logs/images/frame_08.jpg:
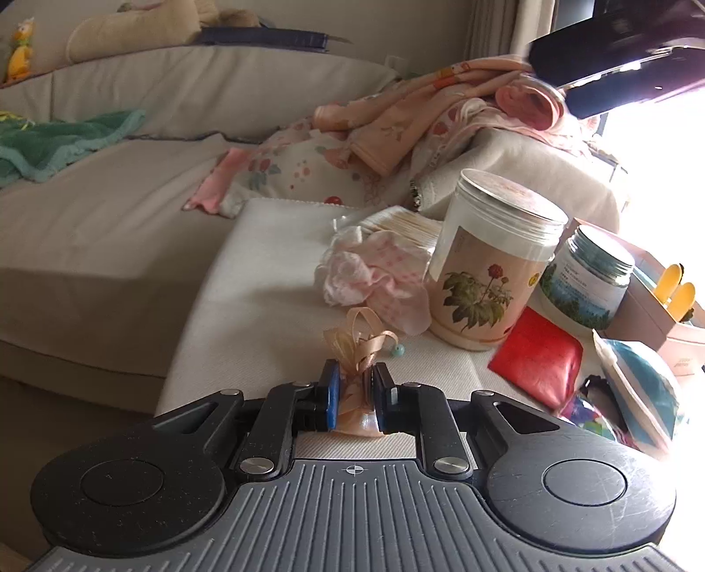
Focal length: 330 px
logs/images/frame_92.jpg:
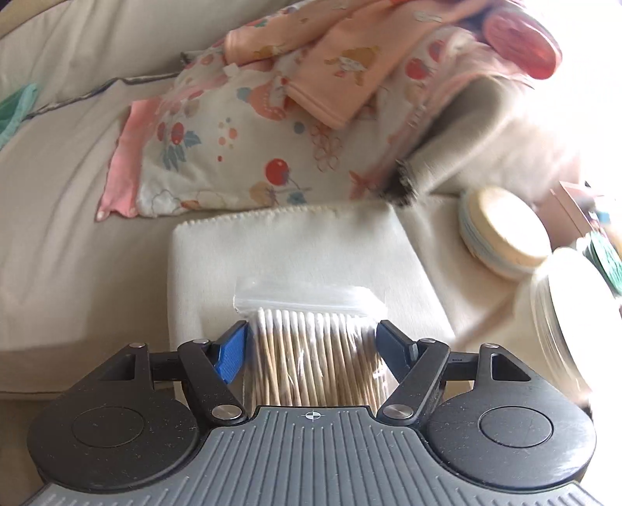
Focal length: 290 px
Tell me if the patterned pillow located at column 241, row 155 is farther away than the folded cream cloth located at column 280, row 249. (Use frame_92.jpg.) yes
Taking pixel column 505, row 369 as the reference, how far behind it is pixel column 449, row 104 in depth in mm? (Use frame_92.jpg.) It's 131 millimeters farther away.
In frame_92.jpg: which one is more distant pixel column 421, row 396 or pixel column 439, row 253 Pixel column 439, row 253 is farther.
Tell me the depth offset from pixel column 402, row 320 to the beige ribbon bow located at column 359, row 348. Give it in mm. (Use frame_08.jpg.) Something like -56 millimeters.
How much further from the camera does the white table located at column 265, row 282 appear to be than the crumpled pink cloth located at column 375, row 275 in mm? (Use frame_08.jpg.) Depth difference is 31 millimeters.
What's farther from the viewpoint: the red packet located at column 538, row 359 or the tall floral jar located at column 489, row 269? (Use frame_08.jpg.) I think the red packet.
